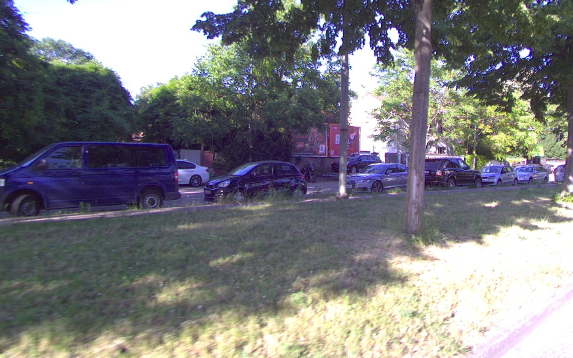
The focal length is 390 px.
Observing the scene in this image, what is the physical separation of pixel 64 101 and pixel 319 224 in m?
19.9

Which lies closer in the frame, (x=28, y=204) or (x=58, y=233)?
(x=58, y=233)

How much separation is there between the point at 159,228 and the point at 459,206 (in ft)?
26.1

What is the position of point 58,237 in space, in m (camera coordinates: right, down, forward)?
(-3.41, 0.84, 5.92)

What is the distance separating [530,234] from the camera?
7140 millimetres

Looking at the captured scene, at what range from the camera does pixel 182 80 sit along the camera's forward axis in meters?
24.4

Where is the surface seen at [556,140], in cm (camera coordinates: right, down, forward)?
(4900, -678, 7056)

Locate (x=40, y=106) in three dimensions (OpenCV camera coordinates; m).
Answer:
(-11.96, -3.41, 19.04)

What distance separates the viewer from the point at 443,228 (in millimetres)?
7407

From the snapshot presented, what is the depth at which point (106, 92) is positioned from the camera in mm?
23609

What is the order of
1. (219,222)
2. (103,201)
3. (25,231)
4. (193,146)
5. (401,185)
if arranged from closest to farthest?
(25,231)
(219,222)
(103,201)
(401,185)
(193,146)

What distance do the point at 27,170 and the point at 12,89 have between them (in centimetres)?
994

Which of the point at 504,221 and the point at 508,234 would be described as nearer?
the point at 508,234

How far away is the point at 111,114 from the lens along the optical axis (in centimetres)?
2119

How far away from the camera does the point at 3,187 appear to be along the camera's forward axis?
912 cm

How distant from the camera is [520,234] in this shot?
691 cm

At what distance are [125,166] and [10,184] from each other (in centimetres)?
258

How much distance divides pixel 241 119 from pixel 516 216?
2231 cm

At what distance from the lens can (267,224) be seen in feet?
23.8

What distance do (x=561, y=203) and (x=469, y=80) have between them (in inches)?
222

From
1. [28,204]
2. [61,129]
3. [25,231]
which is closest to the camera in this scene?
[25,231]

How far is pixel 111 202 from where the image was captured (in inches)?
414

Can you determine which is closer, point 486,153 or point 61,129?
point 61,129
